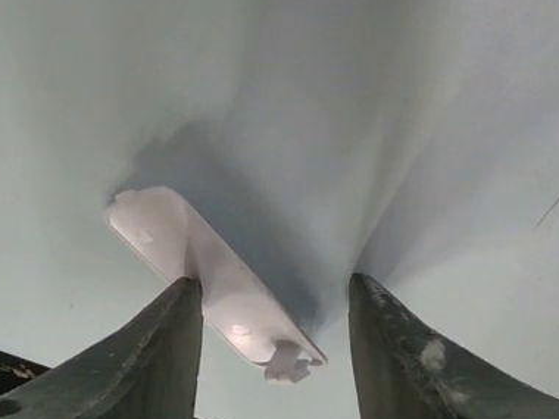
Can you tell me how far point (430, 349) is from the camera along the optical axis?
9.8cm

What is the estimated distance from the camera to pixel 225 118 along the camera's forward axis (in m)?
0.128

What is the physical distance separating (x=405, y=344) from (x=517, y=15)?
0.064 metres

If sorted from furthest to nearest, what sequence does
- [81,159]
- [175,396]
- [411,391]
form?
[81,159] > [175,396] > [411,391]

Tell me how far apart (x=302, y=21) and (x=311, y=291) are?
0.211ft

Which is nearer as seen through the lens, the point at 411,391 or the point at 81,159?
the point at 411,391

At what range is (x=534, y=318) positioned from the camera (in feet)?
0.503

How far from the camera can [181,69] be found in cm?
12.3

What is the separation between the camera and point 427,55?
12.0 cm

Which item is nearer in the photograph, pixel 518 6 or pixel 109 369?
pixel 109 369

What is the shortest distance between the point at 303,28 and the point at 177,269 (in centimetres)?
6.3

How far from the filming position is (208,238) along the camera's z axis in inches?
5.63

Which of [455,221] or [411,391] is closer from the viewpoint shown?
[411,391]

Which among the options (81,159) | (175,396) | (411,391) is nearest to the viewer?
(411,391)

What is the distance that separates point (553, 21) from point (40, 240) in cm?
11.8

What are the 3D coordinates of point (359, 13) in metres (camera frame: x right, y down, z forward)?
(0.015, -0.036, 0.117)

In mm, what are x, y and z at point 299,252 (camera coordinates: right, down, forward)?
(4, 10, 145)

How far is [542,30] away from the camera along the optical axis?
0.117 metres

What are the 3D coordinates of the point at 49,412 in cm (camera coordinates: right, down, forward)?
(-2.6, 2.3, 7.0)

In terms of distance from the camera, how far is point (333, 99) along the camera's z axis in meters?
0.126

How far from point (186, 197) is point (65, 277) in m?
0.039

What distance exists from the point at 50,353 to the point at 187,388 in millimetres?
62

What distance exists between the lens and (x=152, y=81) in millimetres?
125
